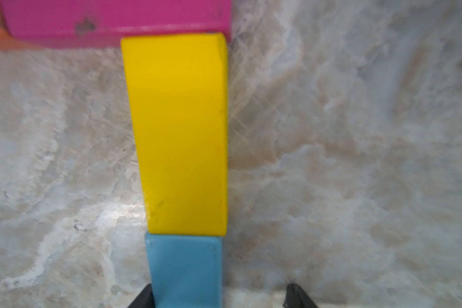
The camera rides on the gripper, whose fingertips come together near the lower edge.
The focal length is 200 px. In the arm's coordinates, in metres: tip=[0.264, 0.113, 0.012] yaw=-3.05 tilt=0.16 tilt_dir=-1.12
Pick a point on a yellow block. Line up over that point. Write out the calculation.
Yellow block: pixel (181, 131)
Where the gripper would land: (227, 295)
Gap right in the image ≈ -0.015 m
Gap up in the image ≈ 0.072 m
Image right, in the arm's axes = (cos(yaw), sin(yaw)) = (cos(-3.05), sin(-3.05)) = (-0.996, -0.091)
Image up, in the arm's axes = (-sin(yaw), cos(yaw)) = (0.091, -0.996)
Move = gap right × image right + gap up × image up = -0.015 × (-0.996, -0.091) + 0.072 × (0.091, -0.996) = (0.021, -0.070) m
Target = tip + move = (0.264, 0.113) + (0.021, -0.070) = (0.285, 0.043) m
Length of the move = √(0.021² + (-0.070)²) = 0.073 m
Lined up before moving (within 0.02 m)? 0.073 ≥ 0.02, so no
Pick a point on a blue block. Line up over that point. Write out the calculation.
Blue block: pixel (185, 281)
Where the gripper would land: (227, 295)
Gap right in the image ≈ -0.017 m
Gap up in the image ≈ 0.017 m
Image right, in the arm's axes = (cos(yaw), sin(yaw)) = (cos(-3.05), sin(-3.05)) = (-0.996, -0.091)
Image up, in the arm's axes = (-sin(yaw), cos(yaw)) = (0.091, -0.996)
Move = gap right × image right + gap up × image up = -0.017 × (-0.996, -0.091) + 0.017 × (0.091, -0.996) = (0.018, -0.015) m
Target = tip + move = (0.264, 0.113) + (0.018, -0.015) = (0.282, 0.098) m
Length of the move = √(0.018² + (-0.015)²) = 0.023 m
Lined up before moving (within 0.02 m)? 0.023 ≥ 0.02, so no
